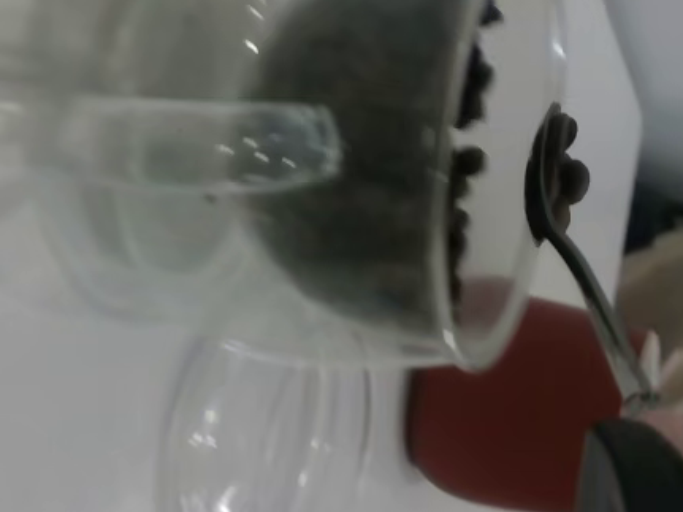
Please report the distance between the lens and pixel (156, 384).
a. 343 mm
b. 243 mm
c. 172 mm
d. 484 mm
b.
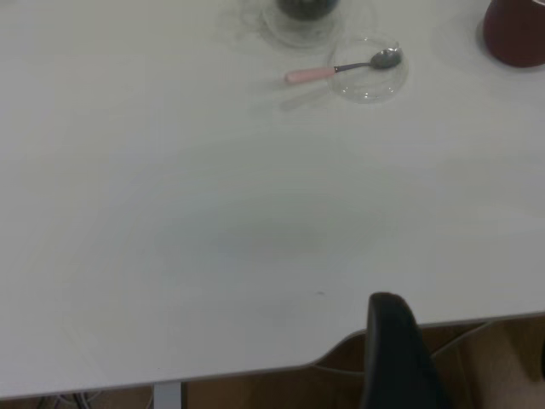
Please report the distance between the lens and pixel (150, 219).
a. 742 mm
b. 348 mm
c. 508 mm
c.
